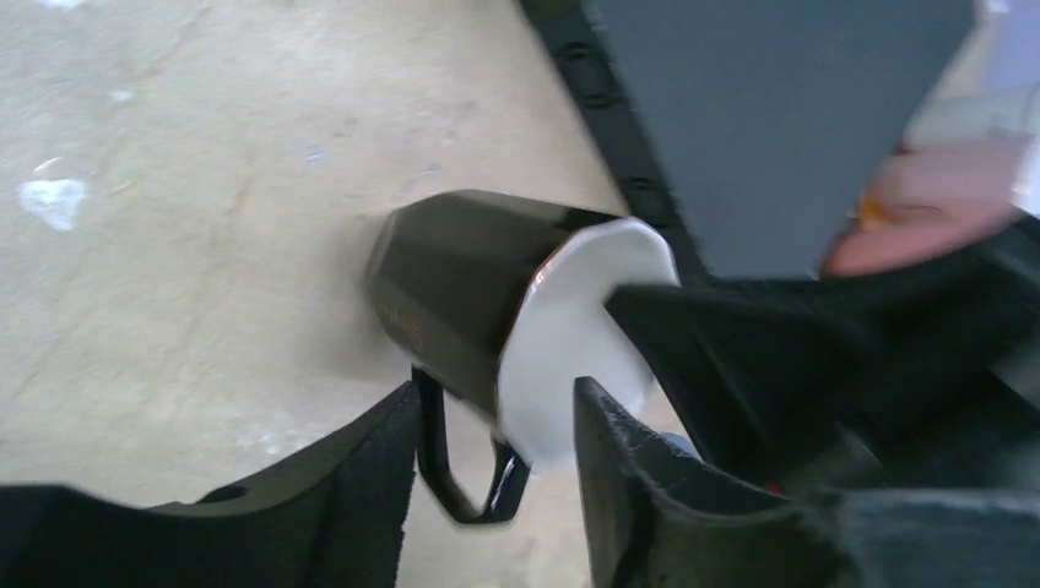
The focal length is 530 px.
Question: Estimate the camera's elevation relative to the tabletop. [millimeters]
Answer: 236 mm

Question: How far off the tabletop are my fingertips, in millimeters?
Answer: 115 mm

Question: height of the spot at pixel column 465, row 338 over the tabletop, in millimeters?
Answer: 101 mm

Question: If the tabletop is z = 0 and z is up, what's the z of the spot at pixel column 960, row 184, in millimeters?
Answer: 79 mm

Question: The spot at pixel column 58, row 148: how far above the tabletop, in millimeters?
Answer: 0 mm

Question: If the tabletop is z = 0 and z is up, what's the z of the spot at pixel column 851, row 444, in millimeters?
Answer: 182 mm

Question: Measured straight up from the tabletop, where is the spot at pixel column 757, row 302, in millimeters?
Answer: 149 mm

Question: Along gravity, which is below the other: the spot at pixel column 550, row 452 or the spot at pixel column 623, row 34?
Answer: the spot at pixel column 623, row 34

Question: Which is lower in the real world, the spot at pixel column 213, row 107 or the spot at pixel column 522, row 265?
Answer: the spot at pixel column 213, row 107

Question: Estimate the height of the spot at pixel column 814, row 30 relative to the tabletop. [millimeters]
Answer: 44 mm

